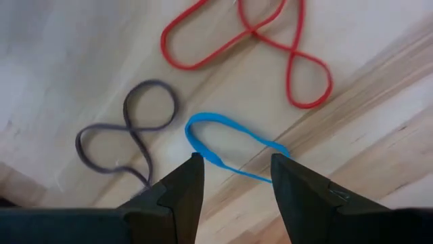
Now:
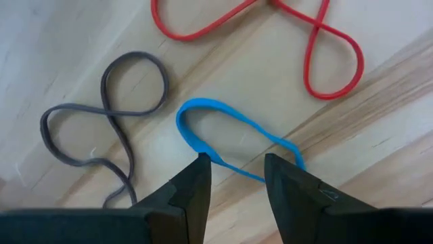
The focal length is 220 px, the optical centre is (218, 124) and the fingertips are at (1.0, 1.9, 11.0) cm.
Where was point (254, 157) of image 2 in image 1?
[250, 159]
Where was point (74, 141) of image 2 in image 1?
[103, 153]
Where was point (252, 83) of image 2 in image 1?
[244, 99]
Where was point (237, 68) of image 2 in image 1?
[231, 88]
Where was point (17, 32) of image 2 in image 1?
[55, 71]
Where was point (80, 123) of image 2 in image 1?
[107, 138]
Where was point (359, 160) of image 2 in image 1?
[338, 156]
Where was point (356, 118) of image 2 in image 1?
[331, 122]
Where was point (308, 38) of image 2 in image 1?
[286, 63]
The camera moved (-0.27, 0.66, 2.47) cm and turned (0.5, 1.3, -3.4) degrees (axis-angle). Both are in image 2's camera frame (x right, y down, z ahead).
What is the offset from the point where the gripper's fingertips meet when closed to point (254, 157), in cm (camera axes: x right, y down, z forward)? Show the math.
Same point in image 1: (250, 159)
Lens distortion: small
Corrected for the turn = (250, 159) rotated by (-0.5, -1.3, 3.4) degrees = (243, 163)
Disparity in x = 243 - 254 = -11 px
Pixels from centre = 243 - 218 = 25 px
Depth = (focal length · move right - pixels from centre · move ahead) / disparity = (220 · (-0.27) - 25 · 2.47) / (-11) = (-59.4 - 61.75) / (-11) = -121.15 / (-11) = 11.0 cm
Right of the camera = (x - centre x) · depth / focal length = (254 - 218) · 11.0 / 220 = 1.8 cm
Down from the camera = (y - centre y) · depth / focal length = (157 - 124) · 11.0 / 220 = 1.6 cm
From the fingertips = (right, down, depth) - fingertips = (1.8, 1.6, 11.0) - (1.0, 1.9, 11.0) = (0.8, -0.3, 0.0) cm
Between the fingers? yes
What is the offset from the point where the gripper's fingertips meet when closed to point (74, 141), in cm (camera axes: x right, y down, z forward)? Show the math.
Same point in image 1: (103, 153)
Lens distortion: small
Corrected for the turn = (103, 153) rotated by (-0.5, -1.3, 3.4) degrees = (95, 148)
Disparity in x = 95 - 74 = 21 px
Pixels from centre = 95 - 218 = -123 px
Depth = (focal length · move right - pixels from centre · move ahead) / disparity = (220 · (-0.27) - (-123) · 2.47) / 21 = (-59.4 - (-303.81)) / 21 = 244.41 / 21 = 11.6 cm
Right of the camera = (x - centre x) · depth / focal length = (74 - 218) · 11.6 / 220 = -7.6 cm
Down from the camera = (y - centre y) · depth / focal length = (141 - 124) · 11.6 / 220 = 0.9 cm
From the fingertips = (right, down, depth) - fingertips = (-7.6, 0.9, 11.6) - (1.0, 1.9, 11.0) = (-8.6, -1.0, 0.6) cm
Between the fingers? no
